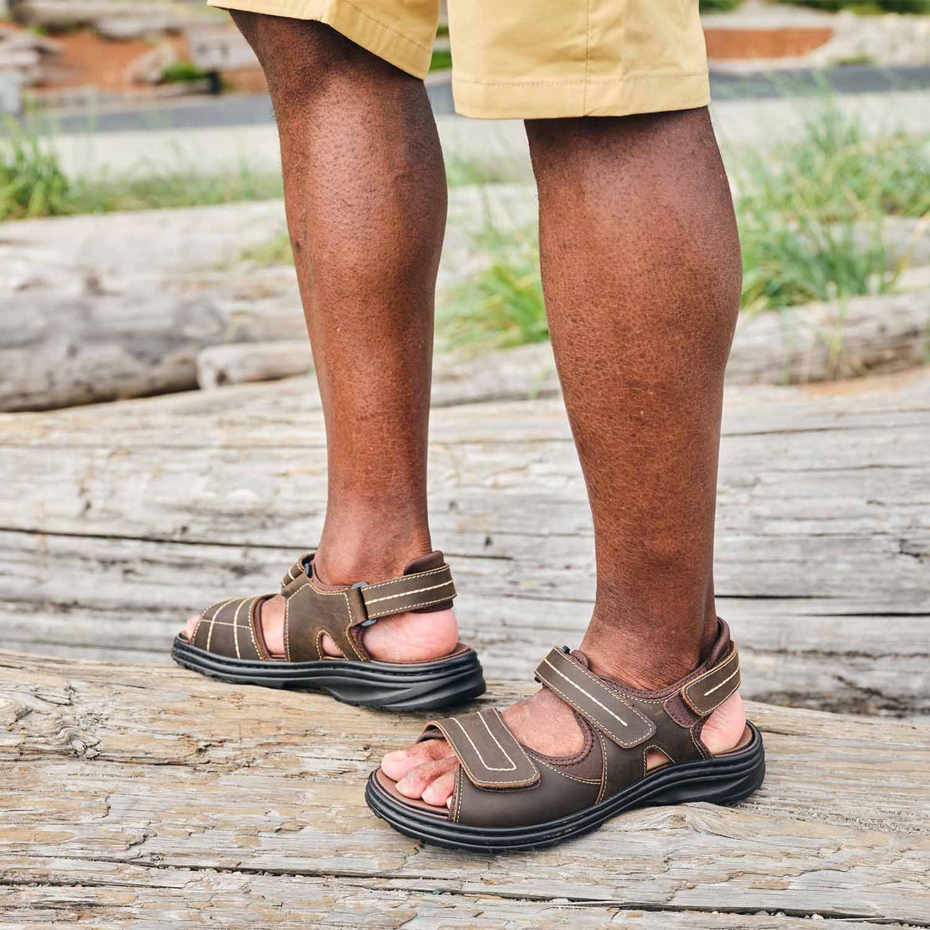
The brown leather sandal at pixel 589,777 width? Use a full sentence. The brown leather sandal at pixel 589,777 is approximately 13 cm in width.
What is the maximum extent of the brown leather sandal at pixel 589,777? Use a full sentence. The length of the brown leather sandal at pixel 589,777 is about 27 cm.
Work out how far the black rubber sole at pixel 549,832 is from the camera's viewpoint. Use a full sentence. In this image, the depth of the black rubber sole at pixel 549,832 is roughly 116 cm.
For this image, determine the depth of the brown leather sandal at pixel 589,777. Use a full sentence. From where the picture was taken, the brown leather sandal at pixel 589,777 is about 117 cm away.
